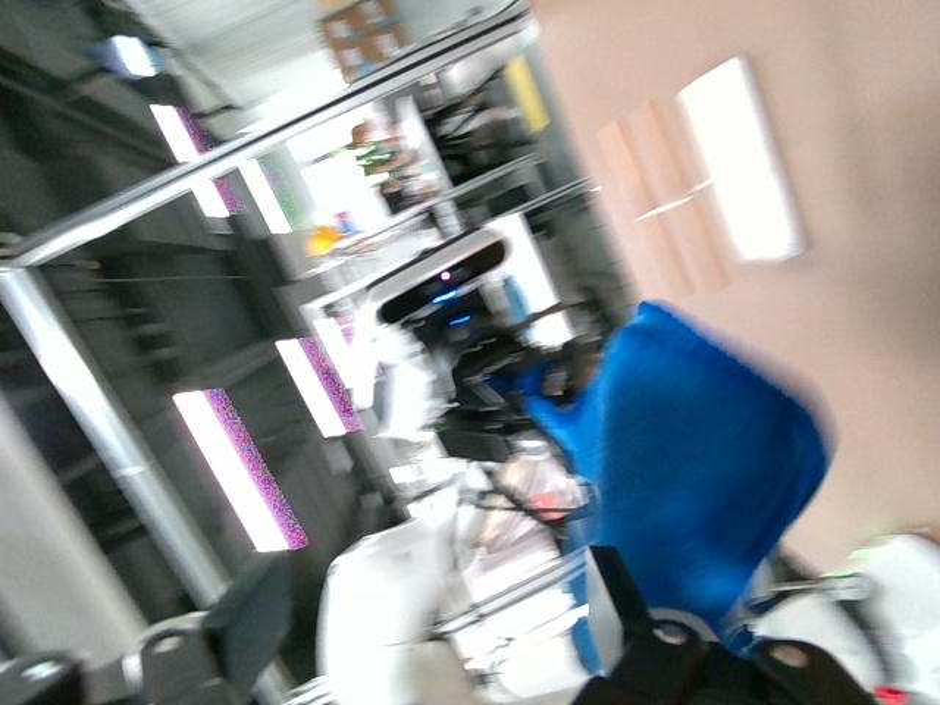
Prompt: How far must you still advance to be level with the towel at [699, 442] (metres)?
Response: 0.026 m

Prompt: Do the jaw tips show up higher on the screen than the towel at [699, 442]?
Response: no

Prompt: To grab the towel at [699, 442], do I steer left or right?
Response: right

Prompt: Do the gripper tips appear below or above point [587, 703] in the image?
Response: above

